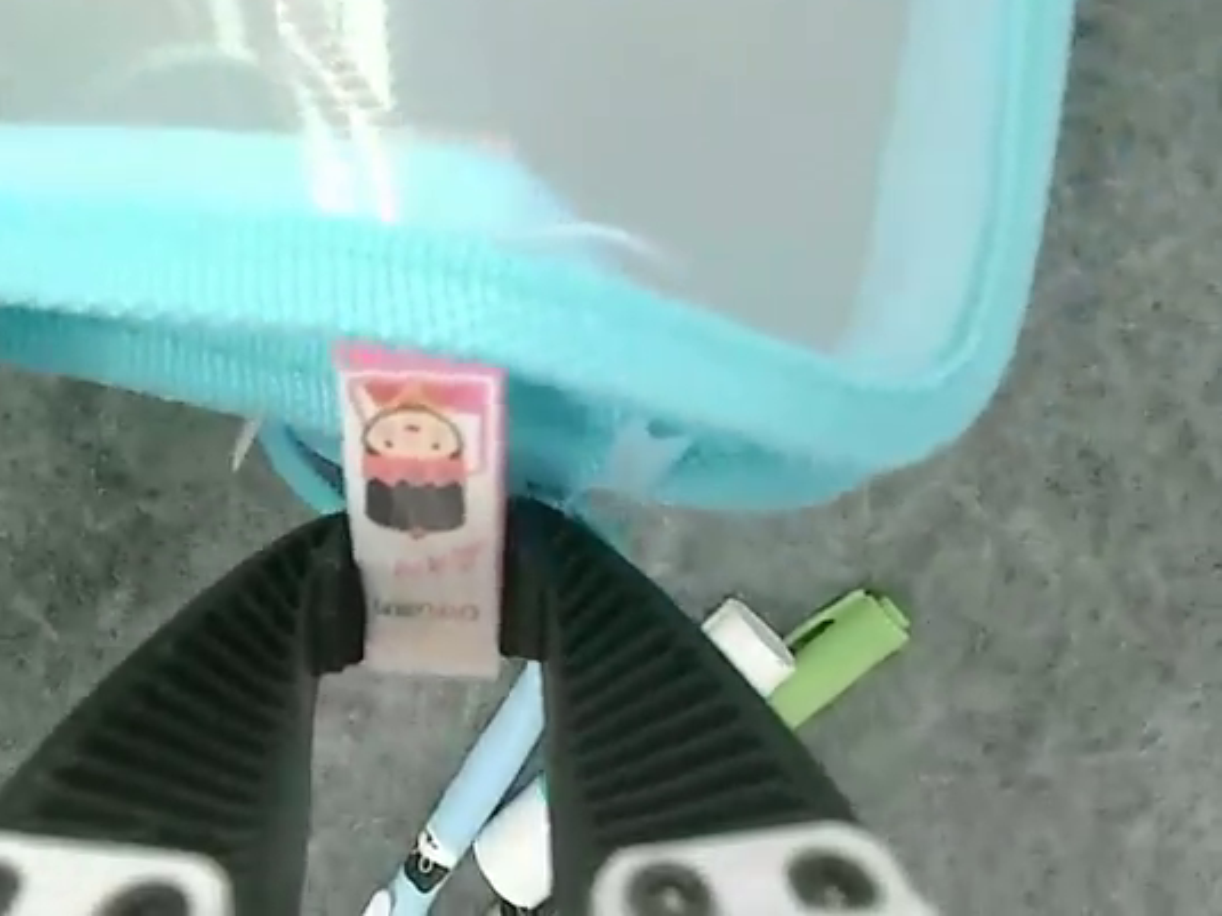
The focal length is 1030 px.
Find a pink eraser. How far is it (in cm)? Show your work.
Location: (423, 471)
Endpoints: (348, 512), (506, 508)
Size in the image = sqrt((506 - 348)**2 + (512 - 508)**2) = 158 px
True size ~ 1.8 cm
Distance = focal length * true size / size in the image = 1030 * 1.8 / 158 = 11.7 cm
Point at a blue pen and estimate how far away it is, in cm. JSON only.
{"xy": [485, 757], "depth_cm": 22.6}
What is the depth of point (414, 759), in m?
0.23
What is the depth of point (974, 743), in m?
0.24
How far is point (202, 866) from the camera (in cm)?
7.4
